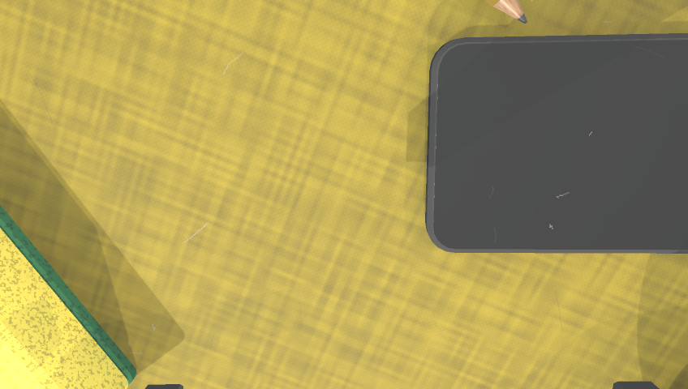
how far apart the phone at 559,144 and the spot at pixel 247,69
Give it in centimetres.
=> 10.4
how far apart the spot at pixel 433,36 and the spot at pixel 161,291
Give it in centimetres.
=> 13.4
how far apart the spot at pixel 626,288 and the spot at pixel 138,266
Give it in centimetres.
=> 17.9
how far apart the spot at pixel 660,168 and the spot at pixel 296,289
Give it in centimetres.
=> 12.9
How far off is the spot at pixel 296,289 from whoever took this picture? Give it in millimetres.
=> 181
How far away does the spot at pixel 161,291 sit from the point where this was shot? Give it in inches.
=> 7.2
